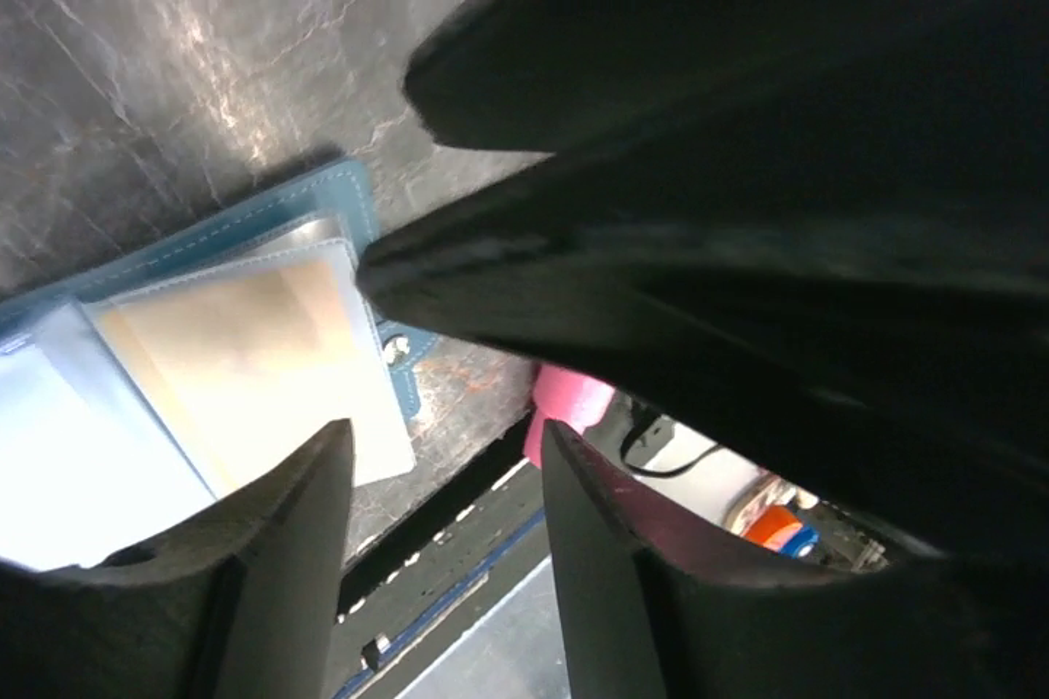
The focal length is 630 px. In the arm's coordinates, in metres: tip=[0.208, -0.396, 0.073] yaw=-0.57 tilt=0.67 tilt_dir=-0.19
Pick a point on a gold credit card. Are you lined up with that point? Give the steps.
Gold credit card: at (244, 350)
Where the gripper would land if it went straight down: (373, 361)
Error right in the picture ≈ -0.030 m
Error up in the picture ≈ 0.009 m
Picture right, in the arm's axes = (cos(yaw), sin(yaw)) = (cos(-0.57), sin(-0.57)) = (0.842, -0.540)
Picture up, in the arm's axes = (-sin(yaw), cos(yaw)) = (0.540, 0.842)
Move = error right · picture right + error up · picture up = -0.030 · (0.842, -0.540) + 0.009 · (0.540, 0.842) = (-0.020, 0.024) m
Goal = tip + move = (0.208, -0.396) + (-0.020, 0.024) = (0.188, -0.372) m
Length of the move = √((-0.020)² + 0.024²) = 0.031 m
Lined up (within 0.02 m)? 0.031 ≥ 0.02, so no
